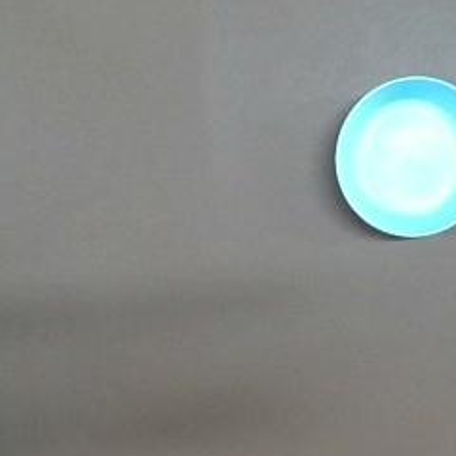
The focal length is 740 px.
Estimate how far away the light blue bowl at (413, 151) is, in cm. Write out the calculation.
Real size: about 12.5 cm
Edge pixels: (415, 76), (415, 236)
Size in pixels = 236 - 76 = 160 px
Distance = focal length * real size / size in pixels = 740 * 12.5 / 160 = 57.8 cm
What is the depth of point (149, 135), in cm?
61.2
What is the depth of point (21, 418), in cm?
67.4
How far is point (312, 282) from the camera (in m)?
0.634
